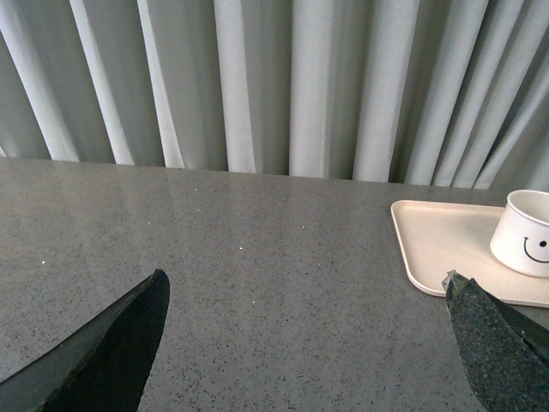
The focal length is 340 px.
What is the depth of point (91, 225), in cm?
54.3
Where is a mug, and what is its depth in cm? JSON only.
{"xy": [519, 244], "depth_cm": 42.2}
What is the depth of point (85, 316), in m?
0.38
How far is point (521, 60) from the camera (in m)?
0.51
